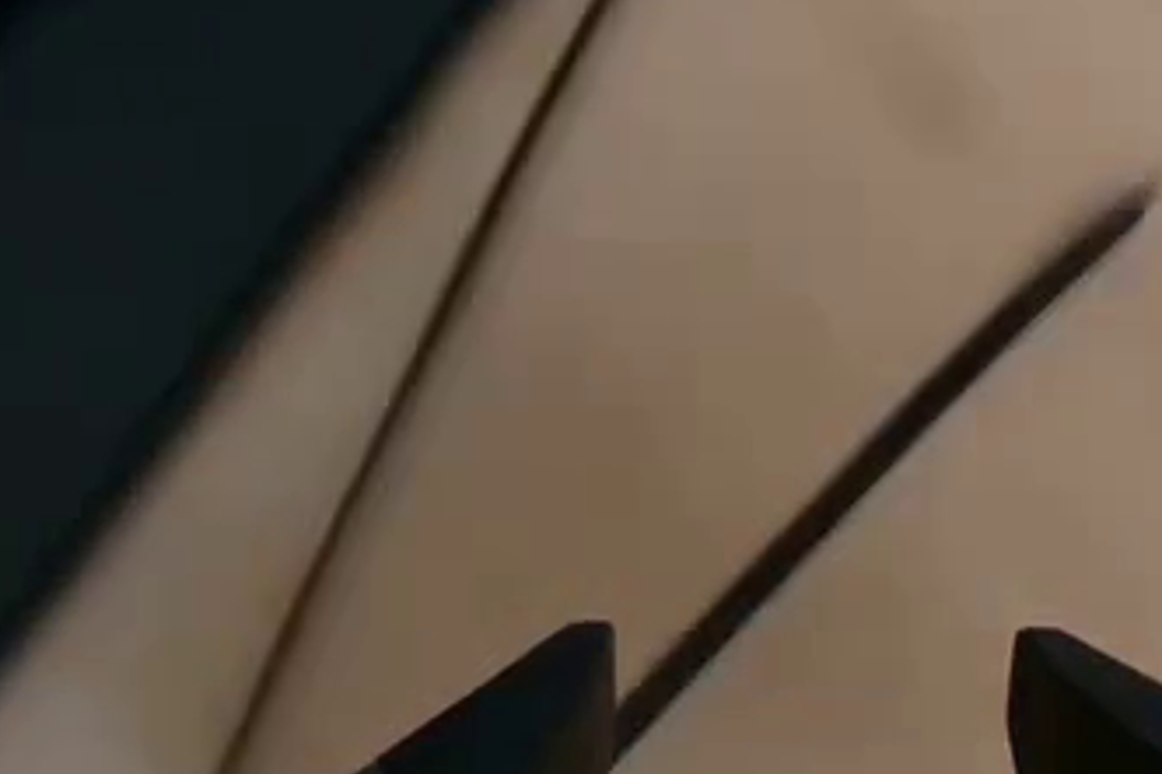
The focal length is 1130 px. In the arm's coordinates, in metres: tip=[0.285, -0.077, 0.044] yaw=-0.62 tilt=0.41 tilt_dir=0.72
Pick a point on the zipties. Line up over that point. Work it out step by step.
Zipties: pixel (880, 467)
Where the gripper would land: (746, 625)
Offset right in the picture ≈ 0.020 m
Offset up in the picture ≈ 0.023 m
Picture right, in the arm's axes = (cos(yaw), sin(yaw)) = (cos(-0.62), sin(-0.62)) = (0.814, -0.581)
Picture up, in the arm's axes = (-sin(yaw), cos(yaw)) = (0.581, 0.814)
Move = offset right * picture right + offset up * picture up = 0.020 * (0.814, -0.581) + 0.023 * (0.581, 0.814) = (0.030, 0.007) m
Goal = tip + move = (0.285, -0.077) + (0.030, 0.007) = (0.315, -0.070) m
Distance to move = sqrt(0.030^2 + 0.007^2) = 0.031 m
Lined up before moving (within 0.02 m)? 0.031 >= 0.02, so no
